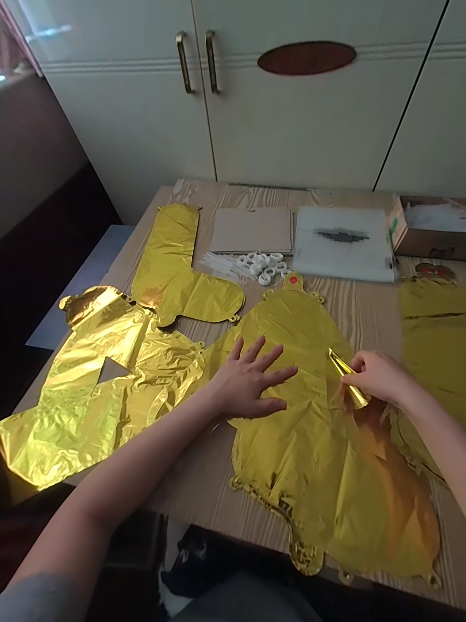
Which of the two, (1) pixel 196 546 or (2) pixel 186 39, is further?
(2) pixel 186 39

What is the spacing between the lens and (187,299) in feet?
1.752

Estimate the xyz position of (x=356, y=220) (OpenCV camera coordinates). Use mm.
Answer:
(305, -223, 615)

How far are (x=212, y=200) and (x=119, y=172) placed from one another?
63.9cm

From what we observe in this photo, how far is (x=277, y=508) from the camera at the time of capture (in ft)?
1.075

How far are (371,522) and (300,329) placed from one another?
0.933 feet

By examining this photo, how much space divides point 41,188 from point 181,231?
70.8 cm

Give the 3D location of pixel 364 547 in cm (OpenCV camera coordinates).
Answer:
(15.9, 28.4, 30.1)

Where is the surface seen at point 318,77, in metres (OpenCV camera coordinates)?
(0.195, -0.529, 0.565)

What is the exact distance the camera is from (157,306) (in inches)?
20.69

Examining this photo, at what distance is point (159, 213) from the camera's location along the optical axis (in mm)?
718

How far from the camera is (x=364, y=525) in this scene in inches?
12.28

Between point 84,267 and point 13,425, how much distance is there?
1.312 ft

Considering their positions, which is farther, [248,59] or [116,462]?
[248,59]

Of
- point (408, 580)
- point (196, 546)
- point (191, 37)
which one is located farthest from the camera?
point (191, 37)

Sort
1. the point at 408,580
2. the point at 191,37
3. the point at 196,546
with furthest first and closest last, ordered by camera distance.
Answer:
1. the point at 191,37
2. the point at 196,546
3. the point at 408,580

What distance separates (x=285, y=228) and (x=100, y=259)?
1.716 feet

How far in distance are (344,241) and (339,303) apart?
0.185 m

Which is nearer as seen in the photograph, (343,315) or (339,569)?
(339,569)

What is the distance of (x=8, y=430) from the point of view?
40.5cm

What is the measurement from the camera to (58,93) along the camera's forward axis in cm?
76.3

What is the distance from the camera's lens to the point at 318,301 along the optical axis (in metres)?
0.506

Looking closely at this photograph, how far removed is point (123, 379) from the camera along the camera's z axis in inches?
17.63
